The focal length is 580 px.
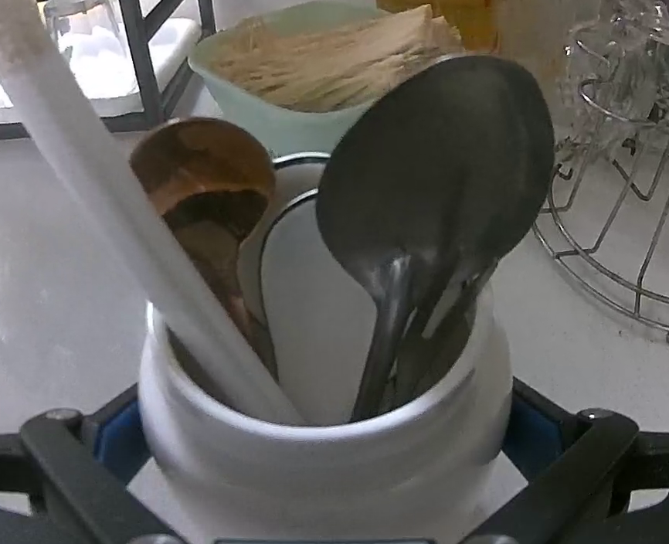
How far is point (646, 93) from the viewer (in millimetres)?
255

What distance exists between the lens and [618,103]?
270 mm

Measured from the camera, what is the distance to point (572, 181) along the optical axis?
0.356 meters

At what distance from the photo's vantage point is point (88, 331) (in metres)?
0.289

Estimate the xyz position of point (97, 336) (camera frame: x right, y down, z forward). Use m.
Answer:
(-0.127, 0.035, 0.287)

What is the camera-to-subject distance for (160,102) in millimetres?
348

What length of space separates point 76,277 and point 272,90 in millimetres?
160

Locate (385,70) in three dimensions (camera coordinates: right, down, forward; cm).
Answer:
(2.5, -9.7, 26.3)

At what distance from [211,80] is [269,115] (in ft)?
0.155

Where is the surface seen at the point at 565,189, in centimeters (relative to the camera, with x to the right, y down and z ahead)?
(15.2, -5.3, 35.1)

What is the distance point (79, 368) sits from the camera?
0.272 m

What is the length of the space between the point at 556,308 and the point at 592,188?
111mm

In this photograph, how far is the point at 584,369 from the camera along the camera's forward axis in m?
0.260

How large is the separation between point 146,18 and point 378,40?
15.5 cm

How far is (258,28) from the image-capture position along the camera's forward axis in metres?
0.314

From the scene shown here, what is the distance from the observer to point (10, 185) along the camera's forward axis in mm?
390
